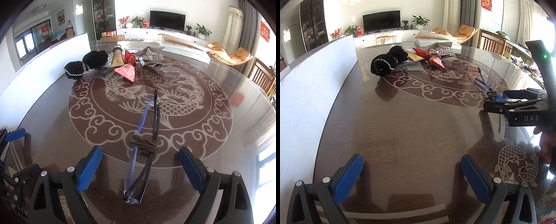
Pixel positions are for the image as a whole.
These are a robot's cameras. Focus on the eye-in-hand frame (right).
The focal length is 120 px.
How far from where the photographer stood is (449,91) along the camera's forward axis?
8.02 inches

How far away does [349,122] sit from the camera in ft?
0.477

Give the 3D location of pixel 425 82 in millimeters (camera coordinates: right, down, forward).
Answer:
(14, -59, 223)

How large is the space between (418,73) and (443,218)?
0.840ft

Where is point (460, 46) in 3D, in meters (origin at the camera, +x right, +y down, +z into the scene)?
(0.207, -0.321, 0.472)

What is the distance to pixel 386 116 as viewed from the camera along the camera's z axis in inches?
6.16

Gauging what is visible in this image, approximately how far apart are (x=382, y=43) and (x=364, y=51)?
2.345 m

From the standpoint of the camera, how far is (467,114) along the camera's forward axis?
0.541 ft

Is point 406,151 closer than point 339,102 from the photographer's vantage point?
Yes

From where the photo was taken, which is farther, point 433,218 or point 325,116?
point 325,116

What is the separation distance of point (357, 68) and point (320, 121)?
0.212 meters

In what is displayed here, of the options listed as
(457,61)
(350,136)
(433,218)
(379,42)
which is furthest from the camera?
(379,42)

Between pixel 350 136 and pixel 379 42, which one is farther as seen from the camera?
pixel 379 42

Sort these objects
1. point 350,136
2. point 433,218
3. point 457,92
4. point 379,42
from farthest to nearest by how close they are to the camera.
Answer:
1. point 379,42
2. point 457,92
3. point 350,136
4. point 433,218

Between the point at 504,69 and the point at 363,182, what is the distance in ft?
1.908

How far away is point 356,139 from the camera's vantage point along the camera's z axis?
0.419ft

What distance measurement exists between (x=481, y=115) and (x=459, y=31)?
2.605 meters

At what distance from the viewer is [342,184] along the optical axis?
58mm

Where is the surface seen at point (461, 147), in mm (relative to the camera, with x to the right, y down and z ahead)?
(53, 41, 126)

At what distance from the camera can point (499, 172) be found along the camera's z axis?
0.327 feet

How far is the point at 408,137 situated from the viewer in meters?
0.134

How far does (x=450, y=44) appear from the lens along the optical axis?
28.0 centimetres

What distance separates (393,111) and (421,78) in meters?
0.106
